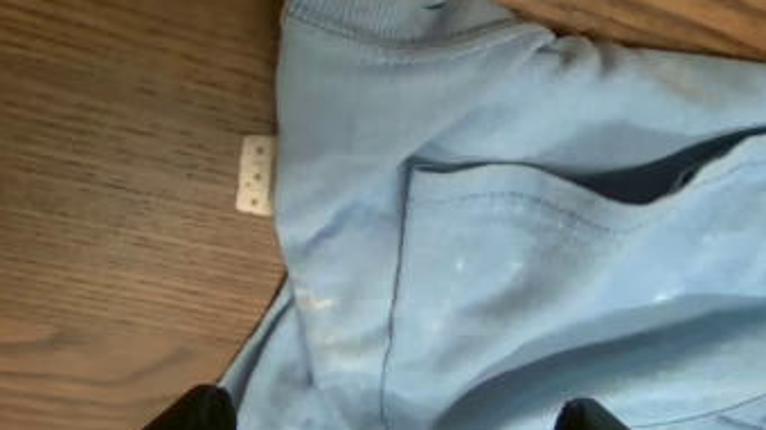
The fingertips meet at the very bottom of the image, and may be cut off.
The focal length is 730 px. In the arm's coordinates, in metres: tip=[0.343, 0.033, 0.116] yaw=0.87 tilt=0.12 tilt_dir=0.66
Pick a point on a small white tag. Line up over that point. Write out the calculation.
Small white tag: at (257, 145)
Spot straight below the gripper: (343, 81)
Error right in the picture ≈ -0.026 m
Error up in the picture ≈ -0.019 m
Picture right, in the arm's axes = (cos(yaw), sin(yaw)) = (cos(0.87), sin(0.87)) = (0.645, 0.764)
Picture up, in the arm's axes = (-sin(yaw), cos(yaw)) = (-0.764, 0.645)
Move = error right * picture right + error up * picture up = -0.026 * (0.645, 0.764) + (-0.019) * (-0.764, 0.645) = (-0.002, -0.032) m
Goal = tip + move = (0.343, 0.033) + (-0.002, -0.032) = (0.341, 0.001) m
Distance to move = sqrt((-0.002)^2 + (-0.032)^2) = 0.032 m
Lined up before the move (within 0.02 m)? 0.032 >= 0.02, so no
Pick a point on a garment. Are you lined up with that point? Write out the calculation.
Garment: at (695, 239)
Spot straight below the gripper: (343, 81)
Error right in the picture ≈ 0.107 m
Error up in the picture ≈ -0.051 m
Picture right, in the arm's axes = (cos(yaw), sin(yaw)) = (cos(0.87), sin(0.87)) = (0.645, 0.764)
Picture up, in the arm's axes = (-sin(yaw), cos(yaw)) = (-0.764, 0.645)
Move = error right * picture right + error up * picture up = 0.107 * (0.645, 0.764) + (-0.051) * (-0.764, 0.645) = (0.108, 0.049) m
Goal = tip + move = (0.343, 0.033) + (0.108, 0.049) = (0.451, 0.082) m
Distance to move = sqrt(0.108^2 + 0.049^2) = 0.119 m
Lined up (within 0.02 m)? 0.119 >= 0.02, so no
